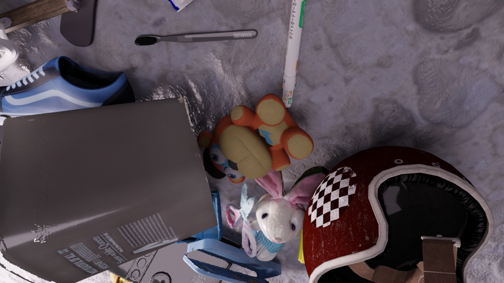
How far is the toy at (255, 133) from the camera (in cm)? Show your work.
Endpoints: (205, 170), (305, 131)
Real size ≈ 15.2 cm
Size in the image = √((305 − 205)² + (170 − 131)²) = 107 px
Focal length ≈ 360 px
Distance from the camera = focal length × real size / size in the image = 360 × 15.2 / 107 = 51.1 cm
